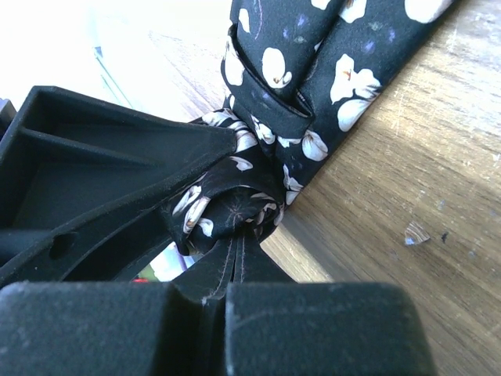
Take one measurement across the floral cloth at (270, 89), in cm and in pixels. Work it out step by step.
Real size: about 5.1 cm
Edge pixels: (225, 53), (339, 144)
Apparent size = sqrt((339 - 225)^2 + (144 - 53)^2) = 146 px
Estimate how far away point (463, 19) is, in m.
0.062
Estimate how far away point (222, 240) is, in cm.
11.7
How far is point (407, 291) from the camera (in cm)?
9.9
